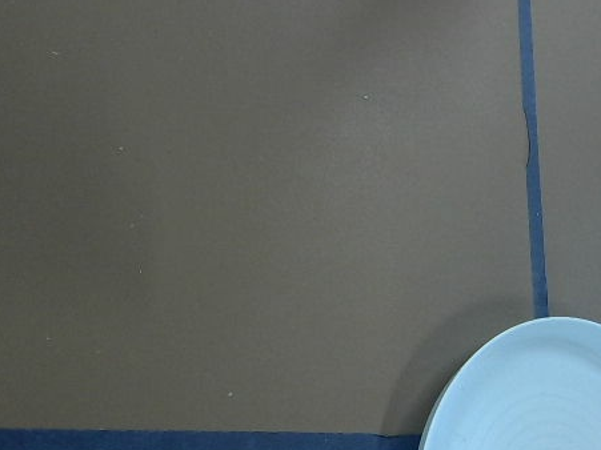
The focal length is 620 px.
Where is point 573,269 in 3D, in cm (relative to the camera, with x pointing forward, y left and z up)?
(36.3, -16.2, -2.6)

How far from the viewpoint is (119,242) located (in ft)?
0.93

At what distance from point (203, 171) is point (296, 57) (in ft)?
0.27

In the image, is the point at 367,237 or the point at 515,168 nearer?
the point at 367,237

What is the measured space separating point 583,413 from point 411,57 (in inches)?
8.74

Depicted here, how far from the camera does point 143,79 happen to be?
30.4 cm

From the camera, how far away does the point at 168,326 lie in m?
0.28

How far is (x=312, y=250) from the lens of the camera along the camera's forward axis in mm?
313

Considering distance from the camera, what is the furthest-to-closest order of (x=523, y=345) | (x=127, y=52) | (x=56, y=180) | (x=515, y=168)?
(x=515, y=168)
(x=523, y=345)
(x=127, y=52)
(x=56, y=180)

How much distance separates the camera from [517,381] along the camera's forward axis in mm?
326

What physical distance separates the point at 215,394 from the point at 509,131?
0.752 ft

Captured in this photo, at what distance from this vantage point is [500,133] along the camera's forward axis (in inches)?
14.44

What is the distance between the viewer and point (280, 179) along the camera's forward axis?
1.036 feet

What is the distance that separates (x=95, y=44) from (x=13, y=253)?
0.350ft

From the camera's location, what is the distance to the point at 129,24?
308mm

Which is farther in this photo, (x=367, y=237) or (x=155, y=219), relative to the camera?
(x=367, y=237)

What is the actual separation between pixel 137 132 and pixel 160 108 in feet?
0.06

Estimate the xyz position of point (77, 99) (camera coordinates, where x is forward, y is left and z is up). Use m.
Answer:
(0.292, 0.104, 0.059)

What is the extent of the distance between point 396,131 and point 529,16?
134mm

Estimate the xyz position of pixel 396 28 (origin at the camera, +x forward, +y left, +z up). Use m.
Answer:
(0.359, -0.056, 0.114)

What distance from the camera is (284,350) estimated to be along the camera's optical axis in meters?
0.30

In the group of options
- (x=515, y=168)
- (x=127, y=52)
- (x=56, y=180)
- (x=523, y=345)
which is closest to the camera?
(x=56, y=180)

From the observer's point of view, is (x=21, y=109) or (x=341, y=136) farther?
(x=341, y=136)
